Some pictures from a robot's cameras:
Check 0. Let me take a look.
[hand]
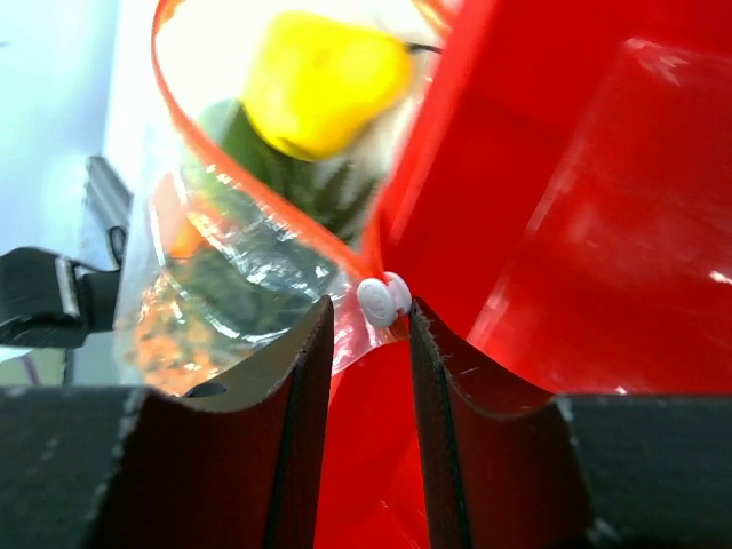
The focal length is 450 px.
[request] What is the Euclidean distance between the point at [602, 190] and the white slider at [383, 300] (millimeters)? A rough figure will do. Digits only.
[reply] 102
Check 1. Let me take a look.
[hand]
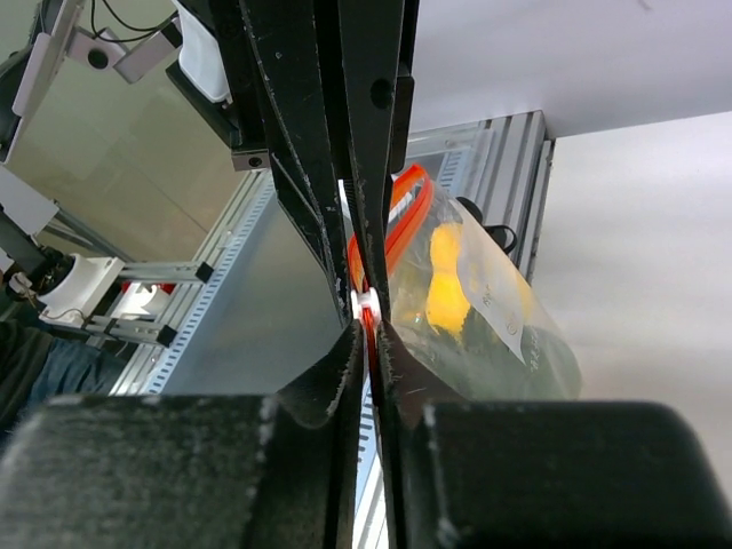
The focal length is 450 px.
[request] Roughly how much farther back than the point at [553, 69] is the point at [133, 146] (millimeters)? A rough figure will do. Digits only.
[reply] 876
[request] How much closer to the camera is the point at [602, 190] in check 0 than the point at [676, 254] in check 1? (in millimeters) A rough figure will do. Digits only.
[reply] 235
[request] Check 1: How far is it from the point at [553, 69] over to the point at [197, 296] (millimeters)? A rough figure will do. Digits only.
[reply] 618
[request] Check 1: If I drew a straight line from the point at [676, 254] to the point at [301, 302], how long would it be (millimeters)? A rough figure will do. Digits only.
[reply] 440
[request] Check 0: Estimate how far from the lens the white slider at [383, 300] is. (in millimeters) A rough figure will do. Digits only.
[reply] 139
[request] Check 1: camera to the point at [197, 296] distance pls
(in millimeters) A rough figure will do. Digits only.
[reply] 720
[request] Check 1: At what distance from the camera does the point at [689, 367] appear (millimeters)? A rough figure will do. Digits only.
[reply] 347
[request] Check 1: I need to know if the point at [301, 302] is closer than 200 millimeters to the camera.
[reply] No.
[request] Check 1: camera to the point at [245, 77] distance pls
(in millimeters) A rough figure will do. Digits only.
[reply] 173
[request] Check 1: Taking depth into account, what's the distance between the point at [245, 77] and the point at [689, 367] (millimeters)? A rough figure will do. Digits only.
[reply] 399
